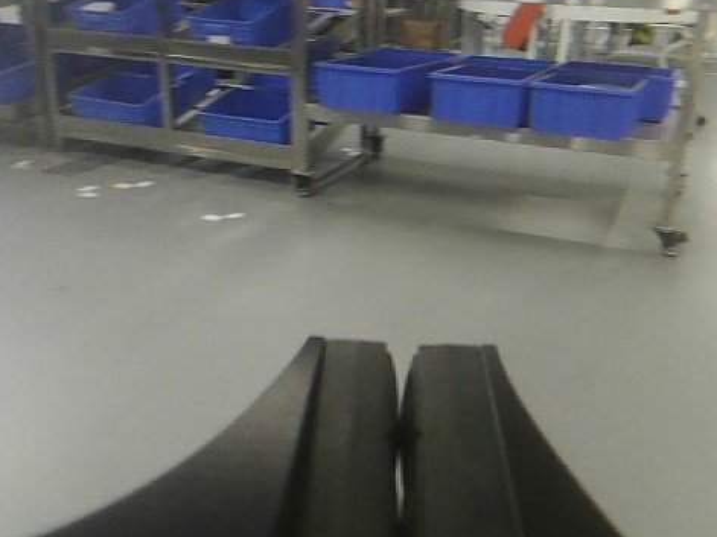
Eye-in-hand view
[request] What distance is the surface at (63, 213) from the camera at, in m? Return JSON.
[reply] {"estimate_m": 2.826}
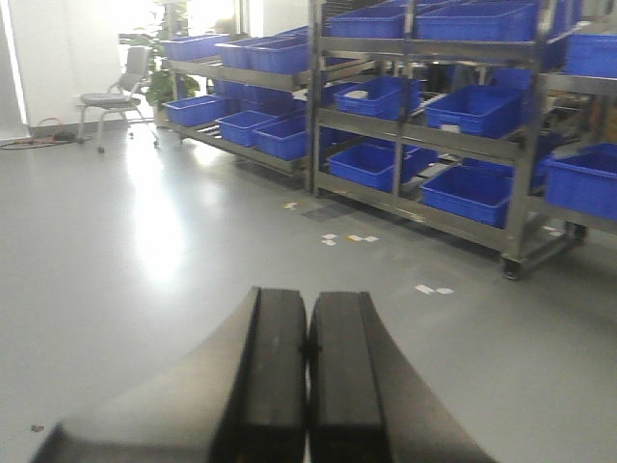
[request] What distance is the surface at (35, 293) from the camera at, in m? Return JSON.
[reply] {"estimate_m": 1.892}
